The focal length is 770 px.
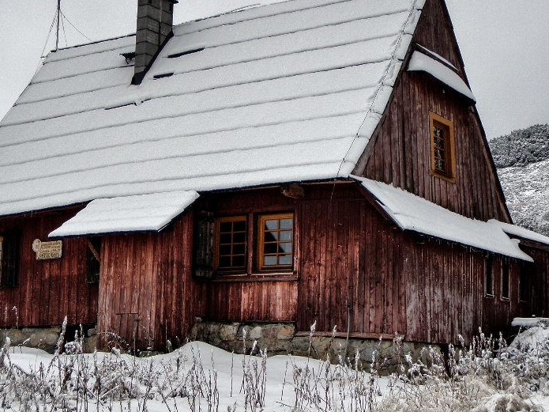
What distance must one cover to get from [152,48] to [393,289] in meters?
8.79

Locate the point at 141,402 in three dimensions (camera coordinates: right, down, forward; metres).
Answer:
(-1.25, 1.86, 7.24)

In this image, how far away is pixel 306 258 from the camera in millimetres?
12950

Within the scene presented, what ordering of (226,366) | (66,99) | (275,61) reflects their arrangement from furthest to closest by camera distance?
(66,99)
(275,61)
(226,366)

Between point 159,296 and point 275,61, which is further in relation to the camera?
point 275,61

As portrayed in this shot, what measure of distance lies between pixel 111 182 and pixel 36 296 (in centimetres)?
286

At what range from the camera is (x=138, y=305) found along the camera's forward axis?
42.6 ft

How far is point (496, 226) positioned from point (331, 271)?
546 cm

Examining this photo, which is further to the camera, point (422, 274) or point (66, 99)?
point (66, 99)

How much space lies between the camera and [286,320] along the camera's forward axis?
12.9m

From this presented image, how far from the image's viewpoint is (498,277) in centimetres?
1578

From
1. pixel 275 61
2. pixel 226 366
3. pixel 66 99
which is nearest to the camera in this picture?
pixel 226 366

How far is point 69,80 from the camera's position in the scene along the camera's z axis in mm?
18990

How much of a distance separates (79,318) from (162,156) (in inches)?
136

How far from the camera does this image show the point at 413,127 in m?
14.3

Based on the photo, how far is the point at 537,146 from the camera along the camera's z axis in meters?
47.3

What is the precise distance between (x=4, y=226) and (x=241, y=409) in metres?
9.86

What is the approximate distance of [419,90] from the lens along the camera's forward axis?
48.0 feet

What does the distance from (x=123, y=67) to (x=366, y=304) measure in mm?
9131

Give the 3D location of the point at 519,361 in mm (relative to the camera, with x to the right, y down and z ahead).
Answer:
(3296, 2095, 10405)

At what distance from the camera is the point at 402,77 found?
14.1 meters

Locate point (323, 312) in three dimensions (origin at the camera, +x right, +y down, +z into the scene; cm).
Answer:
(80, 175, 1261)
